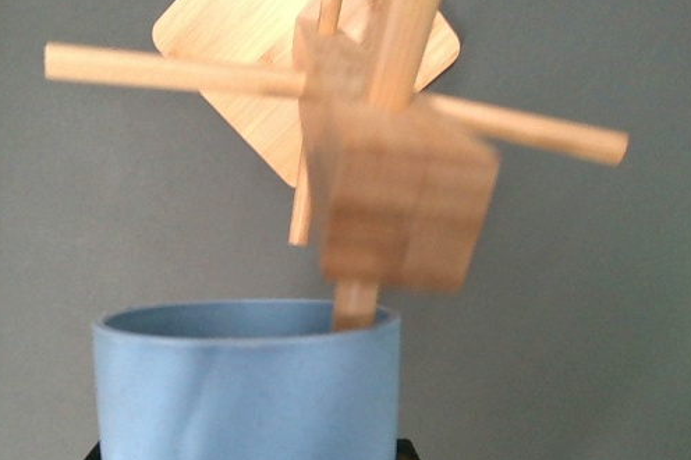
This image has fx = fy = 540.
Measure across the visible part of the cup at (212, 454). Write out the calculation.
True size ≈ 6.6 cm
Opposite edges: (102, 454), (394, 454)
Size in the image = 394 - 102 = 292 px
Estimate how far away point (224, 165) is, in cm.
43.2
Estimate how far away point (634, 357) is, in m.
0.515
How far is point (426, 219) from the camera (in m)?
0.089
